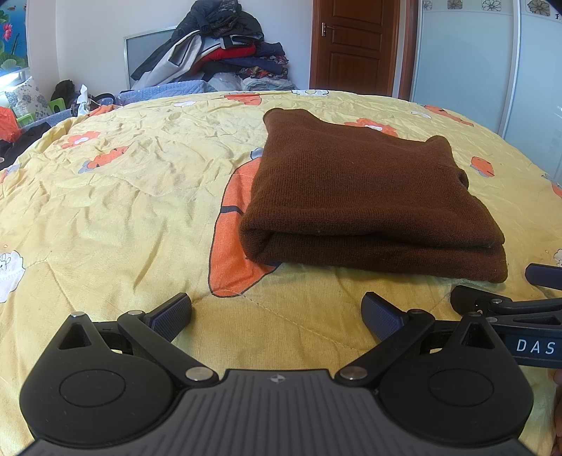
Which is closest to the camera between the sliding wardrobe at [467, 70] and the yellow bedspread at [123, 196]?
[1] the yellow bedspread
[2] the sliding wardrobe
1
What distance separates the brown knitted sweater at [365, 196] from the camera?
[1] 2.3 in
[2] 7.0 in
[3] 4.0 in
2
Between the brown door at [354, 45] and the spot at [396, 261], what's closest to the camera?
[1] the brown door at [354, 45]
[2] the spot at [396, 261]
2
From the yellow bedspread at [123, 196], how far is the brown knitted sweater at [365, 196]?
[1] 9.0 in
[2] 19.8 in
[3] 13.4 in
1
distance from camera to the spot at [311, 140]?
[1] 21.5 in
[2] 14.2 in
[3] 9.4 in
3
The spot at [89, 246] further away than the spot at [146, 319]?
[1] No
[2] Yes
2
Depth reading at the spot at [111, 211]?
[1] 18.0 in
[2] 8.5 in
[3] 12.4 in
2
